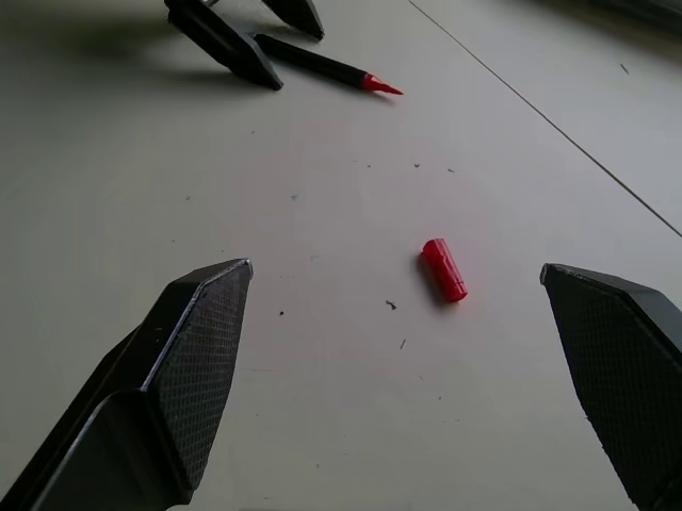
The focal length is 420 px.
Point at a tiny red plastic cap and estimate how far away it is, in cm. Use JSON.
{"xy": [443, 270], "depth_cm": 21.6}
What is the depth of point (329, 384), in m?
0.18
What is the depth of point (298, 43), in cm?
32.5
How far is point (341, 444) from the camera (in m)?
0.17
